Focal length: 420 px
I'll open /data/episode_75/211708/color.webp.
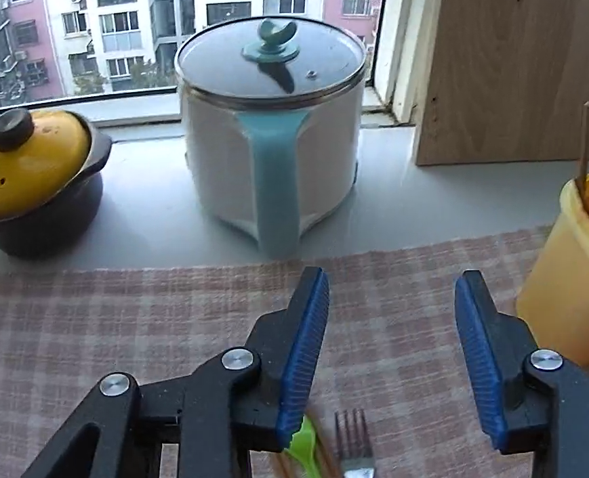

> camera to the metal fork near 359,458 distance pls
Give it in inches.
10.4 in
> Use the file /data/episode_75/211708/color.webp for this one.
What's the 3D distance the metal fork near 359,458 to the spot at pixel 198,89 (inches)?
11.4 in
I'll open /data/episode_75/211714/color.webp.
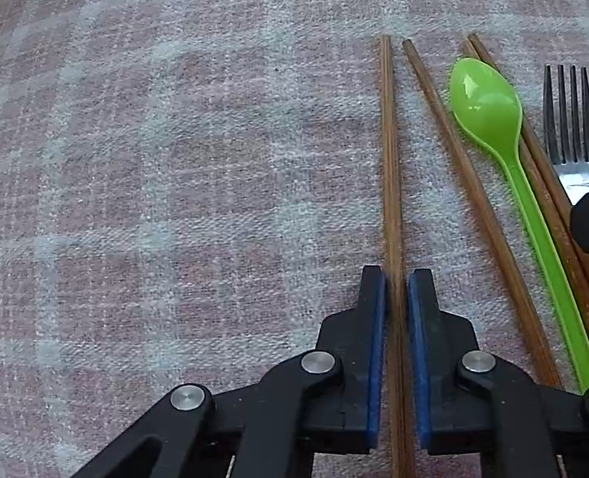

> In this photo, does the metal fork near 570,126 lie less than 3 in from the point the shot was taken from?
no
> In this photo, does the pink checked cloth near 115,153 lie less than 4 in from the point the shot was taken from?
no
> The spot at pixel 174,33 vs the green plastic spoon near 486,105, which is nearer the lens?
the green plastic spoon near 486,105
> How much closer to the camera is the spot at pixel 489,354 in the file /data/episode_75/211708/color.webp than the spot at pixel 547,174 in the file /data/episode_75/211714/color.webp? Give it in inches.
1.9 in
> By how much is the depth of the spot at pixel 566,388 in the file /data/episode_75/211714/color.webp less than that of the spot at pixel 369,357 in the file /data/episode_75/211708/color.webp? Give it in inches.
8.0 in
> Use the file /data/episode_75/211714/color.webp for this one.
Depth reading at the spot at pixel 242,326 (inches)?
5.1 in
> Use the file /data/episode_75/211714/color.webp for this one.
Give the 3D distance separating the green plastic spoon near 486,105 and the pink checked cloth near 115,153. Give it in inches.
5.4 in
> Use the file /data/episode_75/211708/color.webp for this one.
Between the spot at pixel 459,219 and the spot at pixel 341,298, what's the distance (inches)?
6.3 in
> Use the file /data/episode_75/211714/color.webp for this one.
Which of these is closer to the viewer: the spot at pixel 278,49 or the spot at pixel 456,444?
the spot at pixel 456,444
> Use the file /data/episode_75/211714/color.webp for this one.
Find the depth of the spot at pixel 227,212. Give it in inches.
5.5 in
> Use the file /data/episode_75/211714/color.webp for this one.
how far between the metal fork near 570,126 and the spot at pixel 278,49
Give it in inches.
4.7 in
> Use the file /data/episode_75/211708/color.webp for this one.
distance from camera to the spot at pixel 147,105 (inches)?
20.0 in
